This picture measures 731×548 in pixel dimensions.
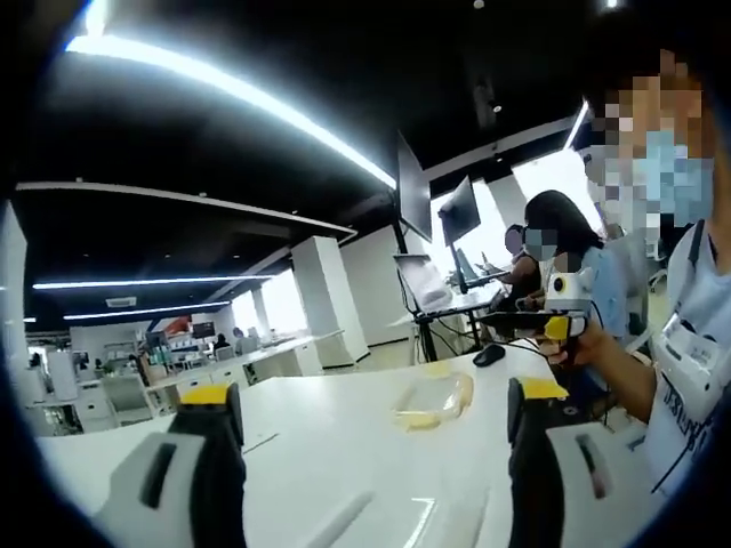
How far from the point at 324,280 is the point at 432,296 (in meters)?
3.680

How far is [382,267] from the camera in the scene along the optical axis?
201.72 inches

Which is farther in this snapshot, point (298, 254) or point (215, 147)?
point (298, 254)

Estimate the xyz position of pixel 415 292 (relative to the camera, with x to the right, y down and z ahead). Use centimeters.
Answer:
(16.0, 7.1, 86.4)

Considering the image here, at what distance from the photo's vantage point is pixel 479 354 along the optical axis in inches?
22.32

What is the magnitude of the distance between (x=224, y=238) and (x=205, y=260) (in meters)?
0.984

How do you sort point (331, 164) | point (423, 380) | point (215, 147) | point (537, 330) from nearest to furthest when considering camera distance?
point (537, 330), point (423, 380), point (215, 147), point (331, 164)

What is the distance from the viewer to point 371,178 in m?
3.634

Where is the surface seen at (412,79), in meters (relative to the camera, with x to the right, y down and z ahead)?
(0.448, -2.073, 1.927)

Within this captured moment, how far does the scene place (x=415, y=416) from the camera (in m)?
0.378

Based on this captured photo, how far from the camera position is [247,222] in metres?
3.489

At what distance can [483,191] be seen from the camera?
4.333m

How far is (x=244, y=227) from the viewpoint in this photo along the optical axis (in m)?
3.623

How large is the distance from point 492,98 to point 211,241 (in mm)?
4964

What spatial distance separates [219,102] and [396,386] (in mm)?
2539

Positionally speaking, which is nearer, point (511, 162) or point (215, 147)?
point (215, 147)

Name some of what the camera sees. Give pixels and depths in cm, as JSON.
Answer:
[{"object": "black computer mouse", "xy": [489, 355], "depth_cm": 53.9}, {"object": "wide white table", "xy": [344, 457], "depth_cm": 31.5}]

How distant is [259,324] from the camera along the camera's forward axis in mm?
5859
